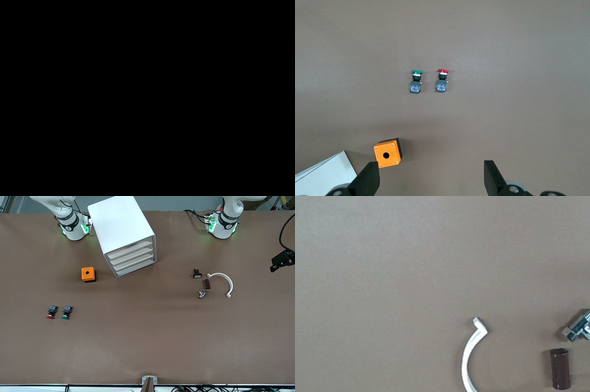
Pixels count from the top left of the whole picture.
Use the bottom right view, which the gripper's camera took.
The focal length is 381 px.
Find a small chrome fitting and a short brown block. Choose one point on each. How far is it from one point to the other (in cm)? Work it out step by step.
Small chrome fitting: pixel (578, 325), depth ≈ 60.2 cm
Short brown block: pixel (561, 370), depth ≈ 60.7 cm
Gap in the image plane ≈ 7.6 cm
Depth gap = 60.7 - 60.2 = 0.5 cm
Distance = √(gap in the image plane² + depth gap²) = √(7.6² + 0.5²) = 7.6 cm
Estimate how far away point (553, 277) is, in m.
0.609
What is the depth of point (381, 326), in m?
0.613
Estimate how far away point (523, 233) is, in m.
0.599
